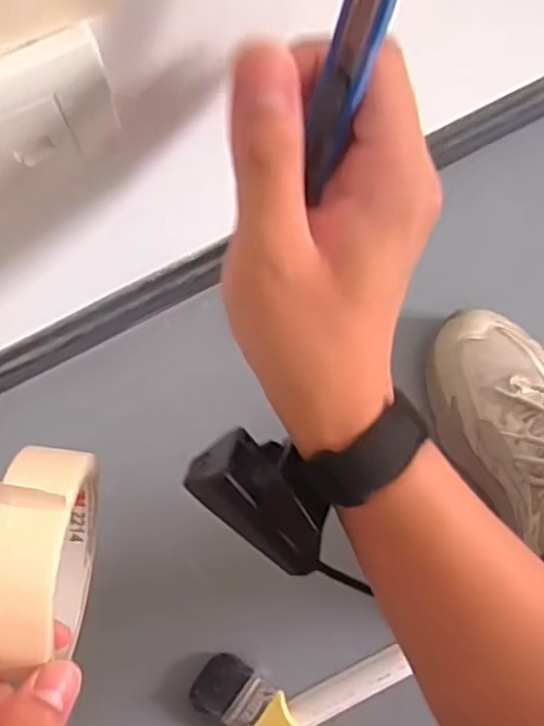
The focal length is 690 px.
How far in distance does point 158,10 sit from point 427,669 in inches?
11.29

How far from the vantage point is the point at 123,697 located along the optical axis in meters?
0.578

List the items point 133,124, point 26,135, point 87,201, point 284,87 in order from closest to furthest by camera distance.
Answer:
point 284,87
point 26,135
point 133,124
point 87,201

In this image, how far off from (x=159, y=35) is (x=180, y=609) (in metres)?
0.482

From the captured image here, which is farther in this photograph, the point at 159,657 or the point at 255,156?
the point at 159,657

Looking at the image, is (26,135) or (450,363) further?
(450,363)

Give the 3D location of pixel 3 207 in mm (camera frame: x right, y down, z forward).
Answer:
(-105, -59, 292)

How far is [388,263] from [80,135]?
12.0cm

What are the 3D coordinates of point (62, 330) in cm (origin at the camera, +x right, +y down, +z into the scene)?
(-15.4, -2.1, 53.2)

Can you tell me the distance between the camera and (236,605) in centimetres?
59.8

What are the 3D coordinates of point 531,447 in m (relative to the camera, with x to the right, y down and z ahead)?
(0.198, 0.065, 0.509)

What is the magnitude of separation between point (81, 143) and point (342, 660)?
1.624 feet

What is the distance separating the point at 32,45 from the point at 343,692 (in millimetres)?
547

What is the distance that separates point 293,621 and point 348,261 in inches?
17.76

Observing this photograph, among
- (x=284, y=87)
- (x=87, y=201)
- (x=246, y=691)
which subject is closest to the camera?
(x=284, y=87)

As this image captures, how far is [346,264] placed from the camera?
24.3cm

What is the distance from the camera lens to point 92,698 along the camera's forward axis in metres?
0.577

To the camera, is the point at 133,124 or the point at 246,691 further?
the point at 246,691

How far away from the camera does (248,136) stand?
0.227 metres

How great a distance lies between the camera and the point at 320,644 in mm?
601

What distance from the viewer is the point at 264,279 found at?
0.240 metres

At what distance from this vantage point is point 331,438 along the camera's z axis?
268 millimetres

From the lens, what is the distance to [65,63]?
0.729 ft
